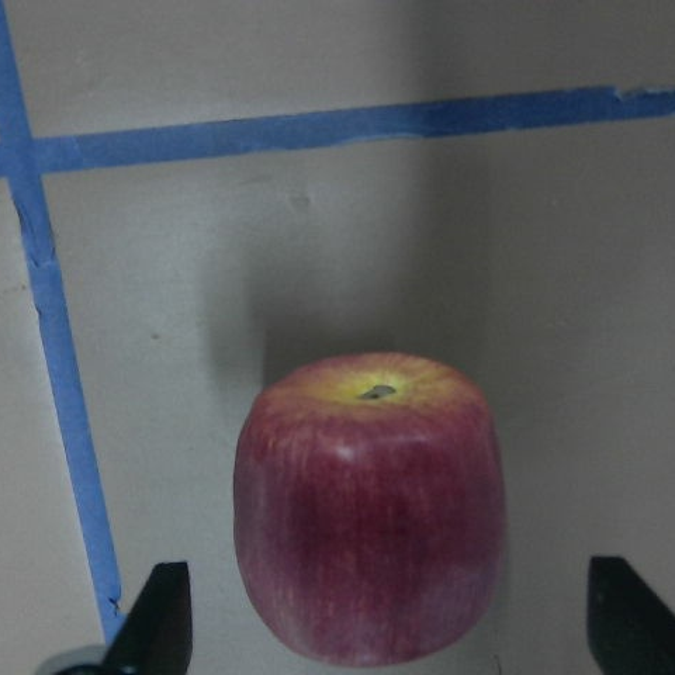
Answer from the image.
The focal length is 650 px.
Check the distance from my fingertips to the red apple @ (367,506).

That's about 26 millimetres.

